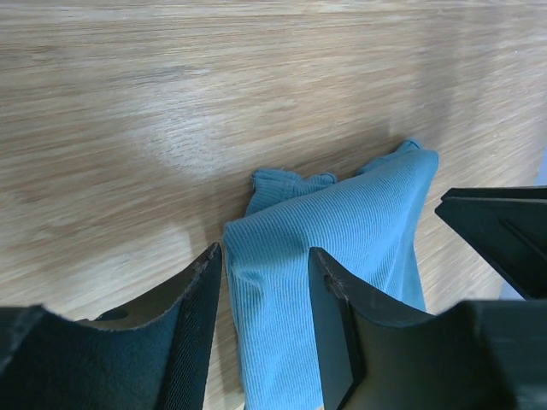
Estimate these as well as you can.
(1) How far do you reckon the point at (189, 204) is from the point at (132, 121)?
Options: 16.6 cm | 4.6 cm | 8.8 cm | 2.4 cm
Solution: 4.6 cm
(2) Would you say the point at (132, 121) is behind the point at (385, 74), depth-wise, from the camera's view?
Options: No | Yes
Solution: No
(3) Not the pixel distance, the real one: how far is the point at (511, 190) from the point at (221, 379)?
Options: 17.1 cm | 24.3 cm
Solution: 24.3 cm
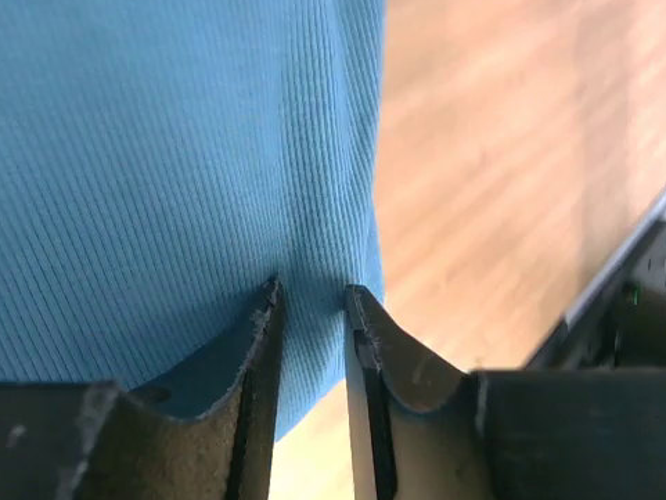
(4) How far do you reckon the point at (319, 333) is from the point at (579, 144)?
Options: 30.2 cm | 20.7 cm | 44.1 cm | 14.2 cm
Solution: 20.7 cm
(5) Would you say the point at (280, 340) is behind the point at (316, 287), depth-wise, from the camera's view?
Options: No | Yes
Solution: No
(6) Not the pixel distance, the real one: how far is the point at (247, 154) from the point at (280, 340)?
Options: 2.4 cm | 4.4 cm
Solution: 4.4 cm
